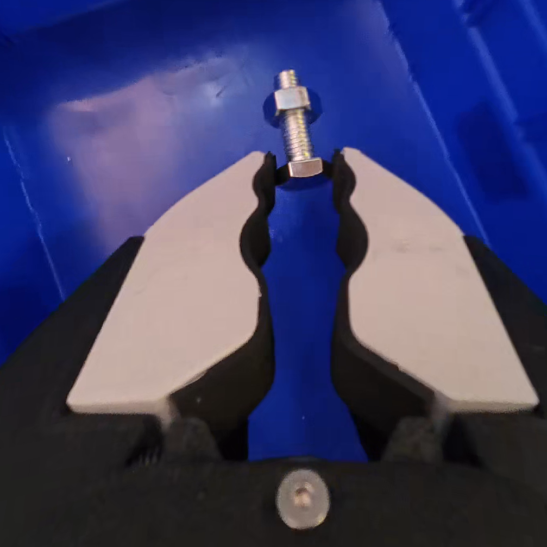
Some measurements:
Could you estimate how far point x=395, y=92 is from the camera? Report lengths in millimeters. About 192 mm.
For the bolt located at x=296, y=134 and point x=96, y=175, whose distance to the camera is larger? Point x=96, y=175 is the more distant one.
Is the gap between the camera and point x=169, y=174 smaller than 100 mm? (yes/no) No
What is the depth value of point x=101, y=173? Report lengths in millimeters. Its depth is about 196 mm.
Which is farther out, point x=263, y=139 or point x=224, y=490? Point x=263, y=139 is further away.
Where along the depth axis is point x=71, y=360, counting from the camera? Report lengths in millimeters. Close to 74 mm.
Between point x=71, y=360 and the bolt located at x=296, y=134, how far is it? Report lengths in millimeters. I'd say 87 mm.
